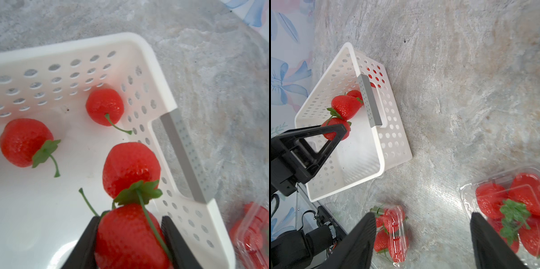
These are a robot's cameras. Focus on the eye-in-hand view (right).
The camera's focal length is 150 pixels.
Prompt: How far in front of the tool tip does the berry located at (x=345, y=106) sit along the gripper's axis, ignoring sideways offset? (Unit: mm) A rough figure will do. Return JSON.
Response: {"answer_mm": 179}

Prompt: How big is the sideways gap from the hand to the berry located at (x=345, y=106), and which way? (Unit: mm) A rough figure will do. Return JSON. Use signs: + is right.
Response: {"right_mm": -134}

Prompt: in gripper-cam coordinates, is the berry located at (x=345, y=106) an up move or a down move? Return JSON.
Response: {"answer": "up"}

